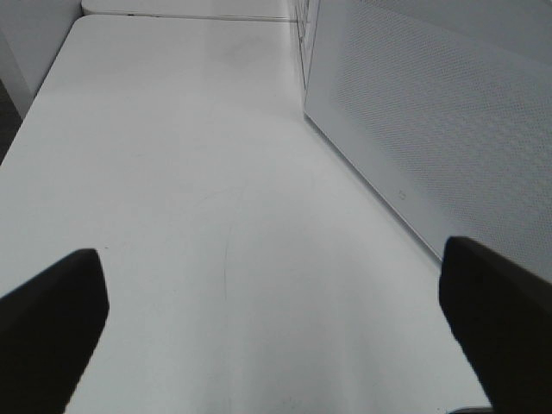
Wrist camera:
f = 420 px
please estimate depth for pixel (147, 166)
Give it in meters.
approximately 0.477 m

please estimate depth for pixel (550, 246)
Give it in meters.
approximately 0.294 m

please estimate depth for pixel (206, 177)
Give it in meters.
approximately 0.471 m

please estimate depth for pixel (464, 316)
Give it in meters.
approximately 0.112 m

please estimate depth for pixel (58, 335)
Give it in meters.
approximately 0.096 m

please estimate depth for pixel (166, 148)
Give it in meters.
approximately 0.497 m

